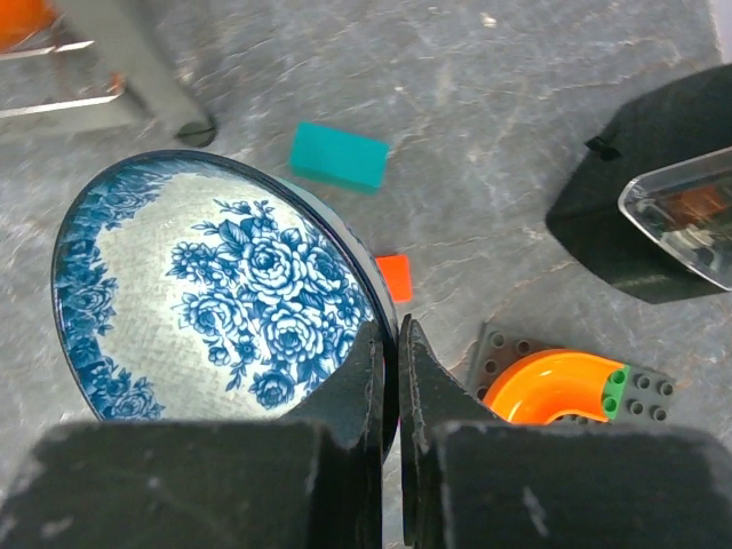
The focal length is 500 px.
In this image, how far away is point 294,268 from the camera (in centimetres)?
17.8

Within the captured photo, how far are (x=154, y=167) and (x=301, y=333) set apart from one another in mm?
76

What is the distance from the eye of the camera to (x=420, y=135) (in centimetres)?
29.3

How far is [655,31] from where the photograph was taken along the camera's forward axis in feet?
0.997

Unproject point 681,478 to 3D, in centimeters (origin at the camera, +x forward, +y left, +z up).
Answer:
(3.0, -2.0, -1.3)

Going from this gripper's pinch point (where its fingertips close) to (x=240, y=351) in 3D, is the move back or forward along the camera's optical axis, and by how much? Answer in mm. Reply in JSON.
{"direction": "forward", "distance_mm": 43}

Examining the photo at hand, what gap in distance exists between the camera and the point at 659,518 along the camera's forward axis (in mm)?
29

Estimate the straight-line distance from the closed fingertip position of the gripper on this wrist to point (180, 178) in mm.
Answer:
78

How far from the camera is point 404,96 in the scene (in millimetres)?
293

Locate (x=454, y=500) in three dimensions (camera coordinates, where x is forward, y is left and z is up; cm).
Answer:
(3.1, -0.6, -1.5)

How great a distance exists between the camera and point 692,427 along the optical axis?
30.1cm

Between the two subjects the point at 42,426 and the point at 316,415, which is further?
the point at 42,426

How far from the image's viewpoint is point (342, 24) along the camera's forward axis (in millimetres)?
291

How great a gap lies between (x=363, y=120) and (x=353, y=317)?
161mm

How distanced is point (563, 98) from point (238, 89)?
7.70 inches

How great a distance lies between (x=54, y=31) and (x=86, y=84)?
1.25 inches

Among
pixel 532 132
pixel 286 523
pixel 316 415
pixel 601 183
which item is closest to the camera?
pixel 286 523

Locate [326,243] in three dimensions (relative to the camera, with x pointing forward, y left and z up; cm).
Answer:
(16.3, 1.3, 1.0)

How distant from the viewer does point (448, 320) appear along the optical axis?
292 mm

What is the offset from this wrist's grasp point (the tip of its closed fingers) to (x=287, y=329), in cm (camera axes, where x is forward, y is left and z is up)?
(3.8, 3.8, -0.4)

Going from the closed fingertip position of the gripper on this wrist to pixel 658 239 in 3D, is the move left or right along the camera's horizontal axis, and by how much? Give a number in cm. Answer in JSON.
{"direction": "right", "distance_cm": 13.5}

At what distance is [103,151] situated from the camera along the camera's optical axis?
11.10 inches

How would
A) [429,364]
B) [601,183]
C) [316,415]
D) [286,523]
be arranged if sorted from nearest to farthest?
[286,523], [316,415], [429,364], [601,183]

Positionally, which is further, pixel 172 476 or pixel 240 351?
pixel 240 351

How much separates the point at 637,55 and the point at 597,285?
15.0cm

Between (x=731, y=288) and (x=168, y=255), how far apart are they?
0.853 feet
